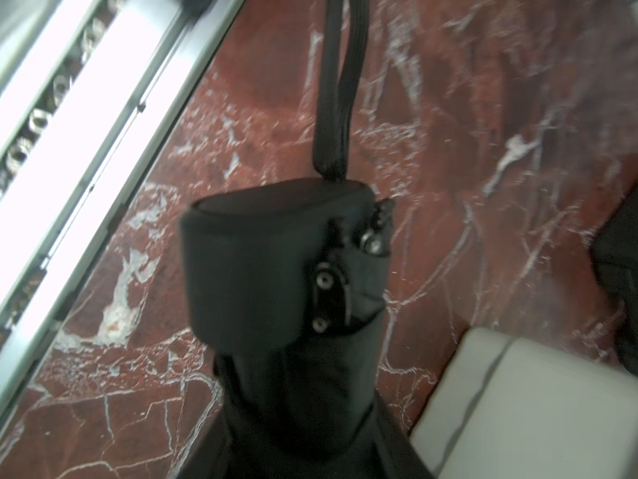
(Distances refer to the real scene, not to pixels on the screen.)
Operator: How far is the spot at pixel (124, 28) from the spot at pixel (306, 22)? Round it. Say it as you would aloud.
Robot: Ten centimetres
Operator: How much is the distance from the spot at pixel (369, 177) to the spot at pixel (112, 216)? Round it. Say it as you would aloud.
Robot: Seventeen centimetres
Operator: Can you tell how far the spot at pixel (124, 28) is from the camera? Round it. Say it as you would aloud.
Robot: Thirteen centimetres
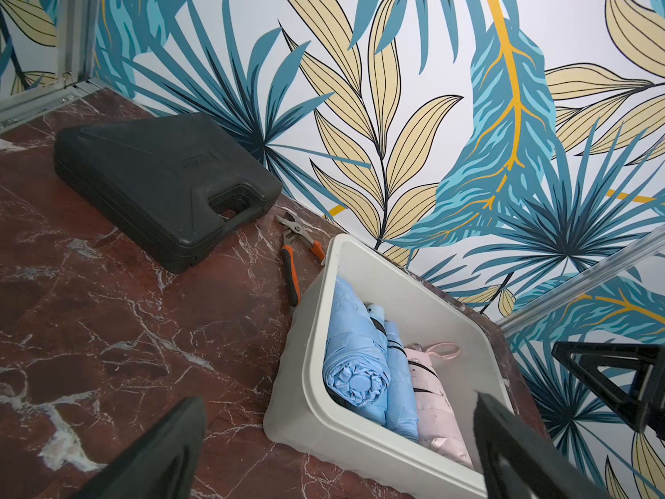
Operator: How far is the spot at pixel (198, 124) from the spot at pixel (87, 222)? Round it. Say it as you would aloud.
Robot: Twenty-one centimetres
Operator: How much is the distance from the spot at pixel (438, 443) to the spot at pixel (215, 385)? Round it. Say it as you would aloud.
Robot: Twenty-five centimetres
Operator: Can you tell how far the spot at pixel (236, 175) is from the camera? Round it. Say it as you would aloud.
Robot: Forty-three centimetres
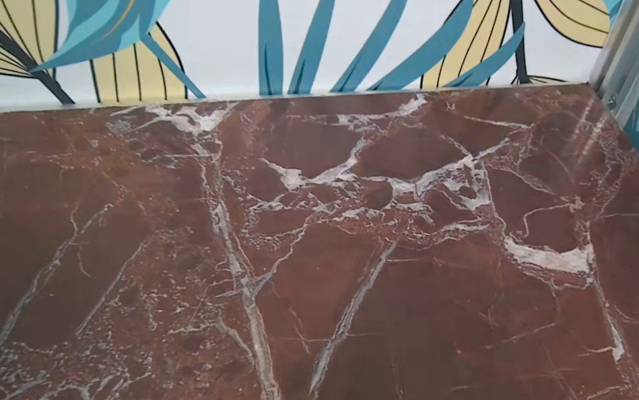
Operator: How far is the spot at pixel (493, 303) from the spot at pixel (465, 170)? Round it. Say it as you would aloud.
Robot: Twelve centimetres
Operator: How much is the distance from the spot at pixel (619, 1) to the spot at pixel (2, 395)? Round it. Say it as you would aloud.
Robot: Fifty-six centimetres
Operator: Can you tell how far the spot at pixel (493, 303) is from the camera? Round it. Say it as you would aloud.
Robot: Twenty-eight centimetres
